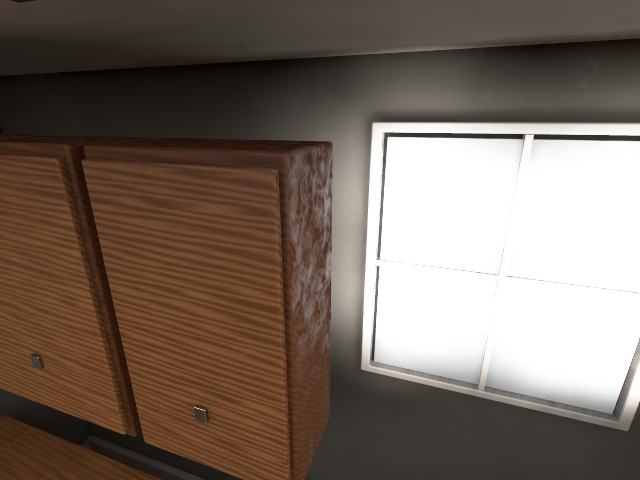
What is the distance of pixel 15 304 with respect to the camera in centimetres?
90.9

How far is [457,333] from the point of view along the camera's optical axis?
53.55 inches

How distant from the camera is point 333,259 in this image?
4.818 feet

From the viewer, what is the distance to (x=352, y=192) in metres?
1.349

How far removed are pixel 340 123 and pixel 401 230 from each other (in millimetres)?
455

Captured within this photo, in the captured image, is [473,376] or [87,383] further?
[473,376]

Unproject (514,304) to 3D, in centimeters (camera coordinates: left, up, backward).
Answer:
(-69.8, -23.2, -125.2)

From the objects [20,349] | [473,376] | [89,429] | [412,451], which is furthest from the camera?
[89,429]

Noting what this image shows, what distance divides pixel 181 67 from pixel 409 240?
45.31 inches

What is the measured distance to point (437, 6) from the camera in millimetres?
669

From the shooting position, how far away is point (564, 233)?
1128mm

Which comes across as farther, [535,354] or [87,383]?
[535,354]

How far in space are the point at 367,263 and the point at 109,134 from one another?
1.359 metres

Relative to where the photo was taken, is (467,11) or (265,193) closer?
(265,193)

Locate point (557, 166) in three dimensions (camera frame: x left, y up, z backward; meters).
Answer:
(-0.734, 0.227, -1.077)

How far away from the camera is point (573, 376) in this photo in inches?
49.72

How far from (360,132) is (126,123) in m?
1.102

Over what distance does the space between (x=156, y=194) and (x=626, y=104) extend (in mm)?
1264

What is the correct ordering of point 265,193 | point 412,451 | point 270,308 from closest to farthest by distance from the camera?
1. point 265,193
2. point 270,308
3. point 412,451

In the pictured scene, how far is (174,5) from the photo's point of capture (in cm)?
66.1

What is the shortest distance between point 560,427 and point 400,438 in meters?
0.661

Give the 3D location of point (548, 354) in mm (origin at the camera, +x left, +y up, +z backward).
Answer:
(-831, -416, -1268)

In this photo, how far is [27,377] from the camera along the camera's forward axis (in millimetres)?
1011
